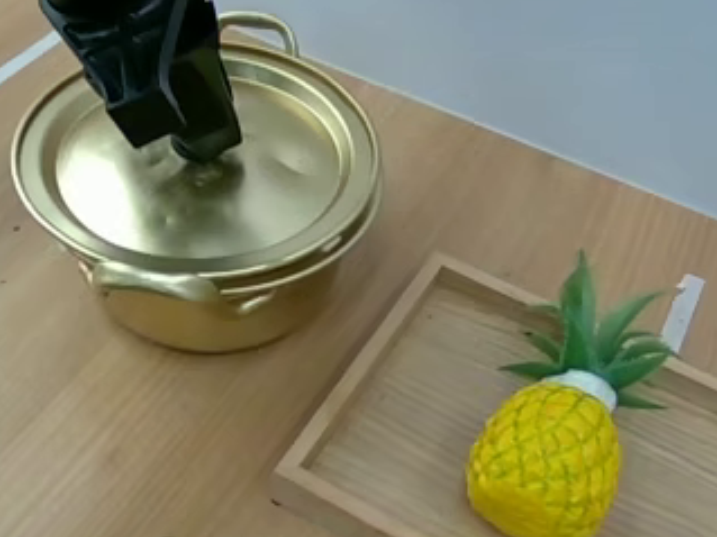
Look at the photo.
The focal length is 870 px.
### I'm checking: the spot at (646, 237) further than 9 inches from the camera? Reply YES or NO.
YES

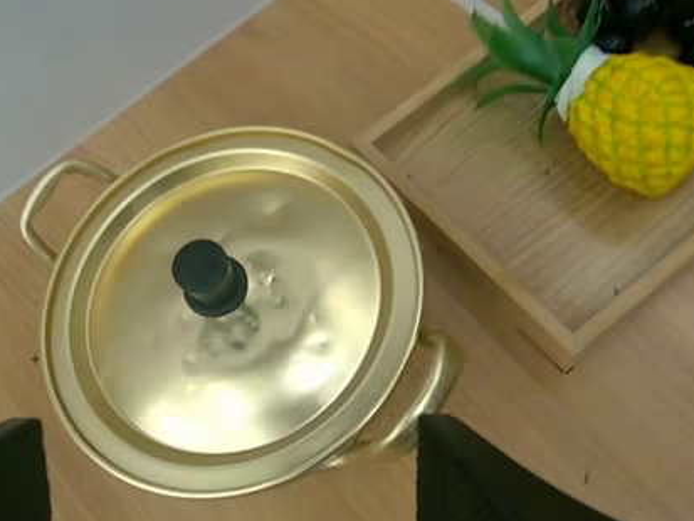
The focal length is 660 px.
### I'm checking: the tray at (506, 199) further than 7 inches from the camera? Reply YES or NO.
YES

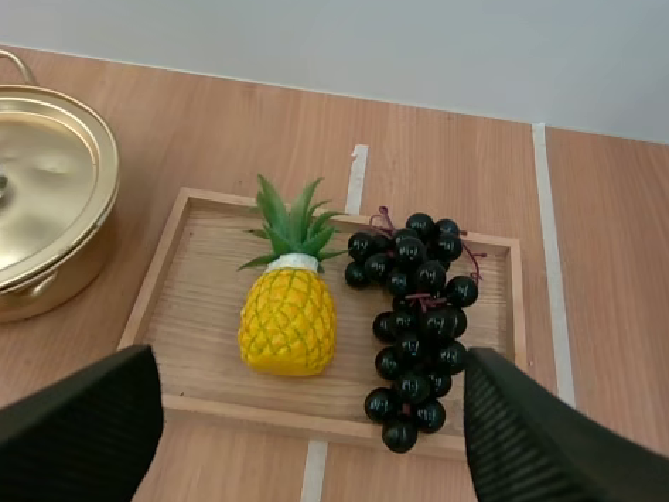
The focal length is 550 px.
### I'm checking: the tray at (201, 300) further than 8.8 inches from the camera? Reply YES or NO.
YES

